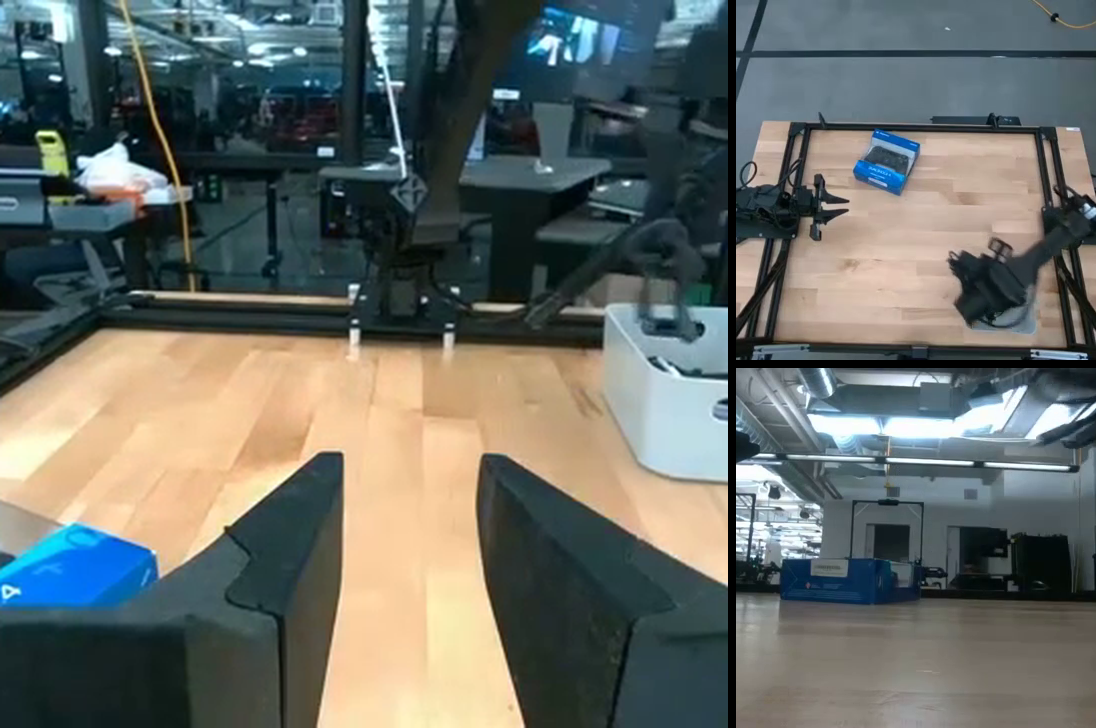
Input: Which way should the end effector shift to line up with the bin at pixel (720, 395), left or right?
Output: right
Input: How much does the wrist need to advance for the fingertips to be even with the bin at pixel (720, 395)? Report lengths in cm. Leave out the unit.
Output: 31.9
